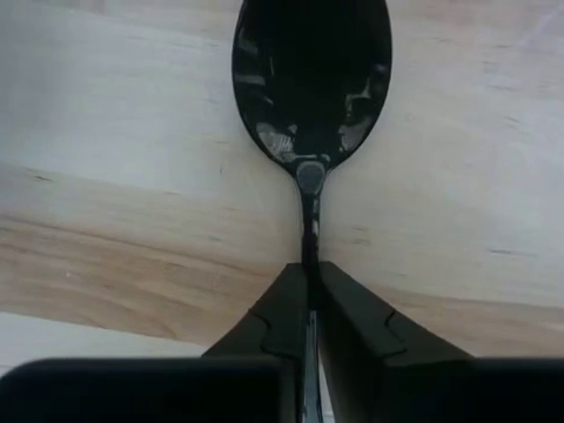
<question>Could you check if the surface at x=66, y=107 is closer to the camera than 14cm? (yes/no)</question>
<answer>yes</answer>
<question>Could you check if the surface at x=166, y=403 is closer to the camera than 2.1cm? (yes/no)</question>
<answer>no</answer>
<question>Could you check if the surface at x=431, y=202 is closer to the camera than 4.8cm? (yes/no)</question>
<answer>no</answer>
